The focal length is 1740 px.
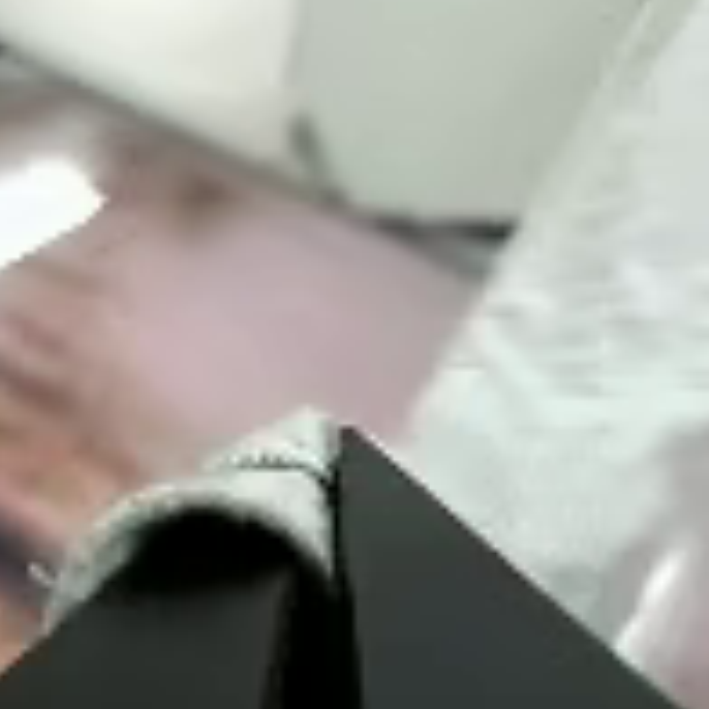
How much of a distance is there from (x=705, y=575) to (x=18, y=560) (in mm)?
438

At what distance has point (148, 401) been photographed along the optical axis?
1.106 m

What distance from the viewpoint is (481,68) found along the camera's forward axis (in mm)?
2688

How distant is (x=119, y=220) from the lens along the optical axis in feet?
4.173

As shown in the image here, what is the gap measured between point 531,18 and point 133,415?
5.565 feet

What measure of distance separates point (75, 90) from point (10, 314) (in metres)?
0.367

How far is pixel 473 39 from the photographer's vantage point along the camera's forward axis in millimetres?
2654

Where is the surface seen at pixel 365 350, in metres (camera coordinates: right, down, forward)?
(0.007, -0.003, 1.217)

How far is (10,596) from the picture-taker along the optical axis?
0.942 m

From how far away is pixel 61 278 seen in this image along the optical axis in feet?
3.907

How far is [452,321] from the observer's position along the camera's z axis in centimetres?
128.1

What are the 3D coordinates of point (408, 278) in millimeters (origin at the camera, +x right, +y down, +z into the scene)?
(41, -58, 1315)

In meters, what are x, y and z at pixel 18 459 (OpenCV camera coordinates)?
(-0.199, 0.062, 1.031)

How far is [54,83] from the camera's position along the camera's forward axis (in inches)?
57.22

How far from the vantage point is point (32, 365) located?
1108 millimetres
